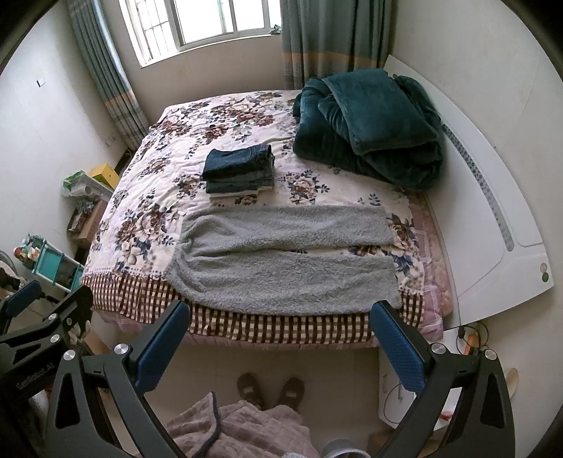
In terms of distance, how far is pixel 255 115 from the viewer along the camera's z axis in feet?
4.33

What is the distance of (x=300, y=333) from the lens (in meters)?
0.69

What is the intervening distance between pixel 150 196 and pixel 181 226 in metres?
0.34

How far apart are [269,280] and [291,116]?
110.4 centimetres

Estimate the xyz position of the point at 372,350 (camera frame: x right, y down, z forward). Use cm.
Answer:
(53.8, 64.1, 104.8)

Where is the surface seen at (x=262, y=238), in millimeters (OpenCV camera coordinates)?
(-65, -1, 835)

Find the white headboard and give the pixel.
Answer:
[492,225]

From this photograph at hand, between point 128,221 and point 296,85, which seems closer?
point 128,221

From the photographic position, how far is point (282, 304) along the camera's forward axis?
0.72 m

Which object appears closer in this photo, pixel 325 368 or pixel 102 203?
pixel 325 368

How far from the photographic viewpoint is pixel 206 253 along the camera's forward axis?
823 millimetres

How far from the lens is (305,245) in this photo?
32.54 inches

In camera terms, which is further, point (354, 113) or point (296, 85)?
point (296, 85)

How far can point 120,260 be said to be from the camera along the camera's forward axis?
2.800 ft

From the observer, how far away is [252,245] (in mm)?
822

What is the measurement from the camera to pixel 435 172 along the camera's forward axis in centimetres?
78.4

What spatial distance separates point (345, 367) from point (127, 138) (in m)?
3.03

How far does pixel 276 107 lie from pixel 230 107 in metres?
0.36
